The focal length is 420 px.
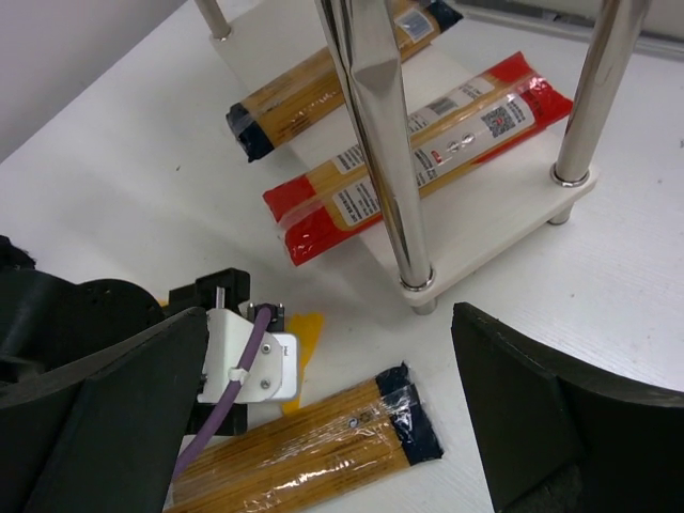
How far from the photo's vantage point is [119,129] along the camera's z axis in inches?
25.44

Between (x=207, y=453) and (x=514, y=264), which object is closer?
(x=207, y=453)

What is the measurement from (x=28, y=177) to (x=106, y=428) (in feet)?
2.364

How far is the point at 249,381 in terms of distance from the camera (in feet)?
0.769

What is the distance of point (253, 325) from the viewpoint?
0.241m

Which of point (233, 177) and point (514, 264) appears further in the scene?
point (233, 177)

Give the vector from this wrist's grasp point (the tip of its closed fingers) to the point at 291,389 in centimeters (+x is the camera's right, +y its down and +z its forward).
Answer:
(-2.5, 5.6, 9.5)

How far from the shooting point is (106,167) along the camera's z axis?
609mm

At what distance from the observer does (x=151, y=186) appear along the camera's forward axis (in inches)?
22.33

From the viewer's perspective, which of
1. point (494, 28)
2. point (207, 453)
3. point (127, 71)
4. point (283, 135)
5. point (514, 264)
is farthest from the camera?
point (127, 71)

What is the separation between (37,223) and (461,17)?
61.2 cm

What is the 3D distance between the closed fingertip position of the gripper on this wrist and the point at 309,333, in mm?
270

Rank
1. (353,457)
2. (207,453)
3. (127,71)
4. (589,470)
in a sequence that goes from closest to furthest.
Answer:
(589,470) → (353,457) → (207,453) → (127,71)

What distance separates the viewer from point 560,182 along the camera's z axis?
34.6 cm

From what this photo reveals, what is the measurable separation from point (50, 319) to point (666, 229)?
466 millimetres

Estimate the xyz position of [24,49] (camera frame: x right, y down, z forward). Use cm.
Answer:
(-51.1, -33.5, 66.8)

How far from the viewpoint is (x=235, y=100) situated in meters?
0.613

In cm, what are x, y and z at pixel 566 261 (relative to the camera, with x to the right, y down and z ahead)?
(20.6, 0.2, 38.7)

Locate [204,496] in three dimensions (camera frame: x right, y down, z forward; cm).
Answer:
(-11.3, 19.2, 33.9)

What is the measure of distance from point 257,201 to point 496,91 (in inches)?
11.30

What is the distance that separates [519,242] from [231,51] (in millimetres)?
436

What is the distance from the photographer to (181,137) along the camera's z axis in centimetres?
60.1

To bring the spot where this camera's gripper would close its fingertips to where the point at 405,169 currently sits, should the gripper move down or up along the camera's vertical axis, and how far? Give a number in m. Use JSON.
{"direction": "up", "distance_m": 0.065}

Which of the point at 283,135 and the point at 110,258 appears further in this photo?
the point at 110,258

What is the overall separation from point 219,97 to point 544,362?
0.639 meters

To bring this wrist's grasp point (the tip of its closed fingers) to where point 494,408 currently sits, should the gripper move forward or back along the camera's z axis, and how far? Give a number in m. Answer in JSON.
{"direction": "back", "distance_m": 0.045}

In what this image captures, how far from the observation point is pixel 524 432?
8.5cm
